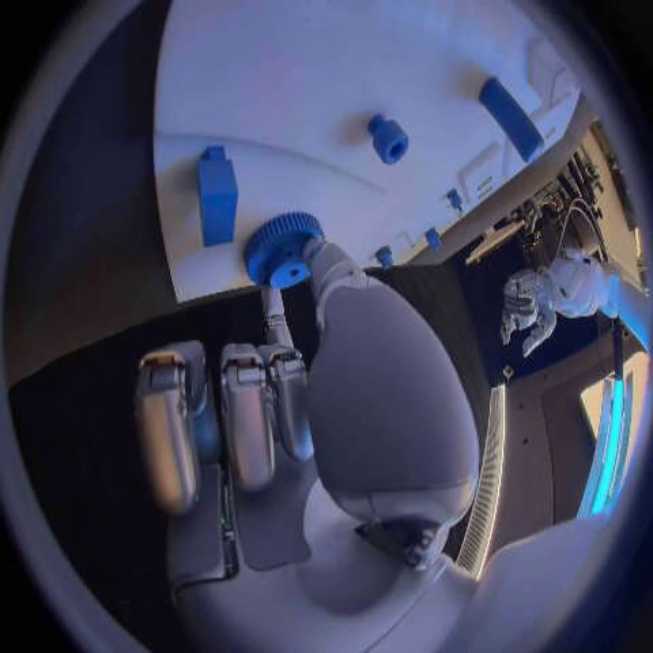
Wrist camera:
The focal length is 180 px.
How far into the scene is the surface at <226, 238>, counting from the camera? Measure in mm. ~63 mm
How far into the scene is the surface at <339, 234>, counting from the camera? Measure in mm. ~153 mm
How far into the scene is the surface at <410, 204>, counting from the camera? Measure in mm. ~153 mm
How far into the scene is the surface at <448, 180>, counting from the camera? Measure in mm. ~133 mm
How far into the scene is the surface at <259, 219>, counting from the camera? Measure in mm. ~94 mm
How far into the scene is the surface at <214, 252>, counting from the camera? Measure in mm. ~98 mm
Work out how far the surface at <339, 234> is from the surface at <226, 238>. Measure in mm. ~110 mm
